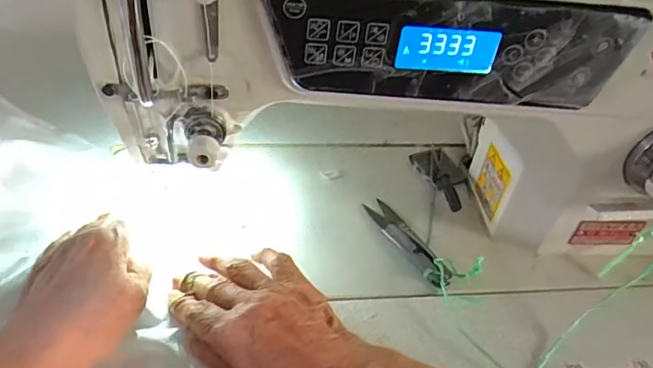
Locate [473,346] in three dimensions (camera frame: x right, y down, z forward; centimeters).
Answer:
(9.9, 10.9, 35.0)

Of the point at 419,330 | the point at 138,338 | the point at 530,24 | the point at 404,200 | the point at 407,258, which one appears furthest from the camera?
the point at 404,200

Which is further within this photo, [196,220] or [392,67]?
[196,220]

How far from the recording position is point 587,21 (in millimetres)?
284

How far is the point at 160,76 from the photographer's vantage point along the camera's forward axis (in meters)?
0.297

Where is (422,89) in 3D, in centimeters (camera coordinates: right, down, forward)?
(5.6, -5.5, 30.4)

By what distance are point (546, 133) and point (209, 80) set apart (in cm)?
21.3

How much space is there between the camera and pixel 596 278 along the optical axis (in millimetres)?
399

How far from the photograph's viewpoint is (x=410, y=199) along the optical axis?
44.7 cm

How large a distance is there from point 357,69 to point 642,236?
0.266 m

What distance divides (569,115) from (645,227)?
0.136 meters

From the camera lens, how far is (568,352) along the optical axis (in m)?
0.351

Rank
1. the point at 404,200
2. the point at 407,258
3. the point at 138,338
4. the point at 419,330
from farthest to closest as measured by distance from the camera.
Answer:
the point at 404,200
the point at 407,258
the point at 419,330
the point at 138,338

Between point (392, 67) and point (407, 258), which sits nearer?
point (392, 67)

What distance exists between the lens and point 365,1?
27.0cm

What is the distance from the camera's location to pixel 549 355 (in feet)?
1.146

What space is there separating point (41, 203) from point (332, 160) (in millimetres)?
237

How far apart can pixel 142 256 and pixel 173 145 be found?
104mm

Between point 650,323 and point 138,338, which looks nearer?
point 138,338

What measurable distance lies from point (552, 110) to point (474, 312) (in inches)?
5.81

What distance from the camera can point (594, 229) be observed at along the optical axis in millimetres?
398

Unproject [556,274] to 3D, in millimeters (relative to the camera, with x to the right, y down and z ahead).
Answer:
(178, 70, 404)

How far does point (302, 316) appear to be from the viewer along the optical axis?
0.309 m
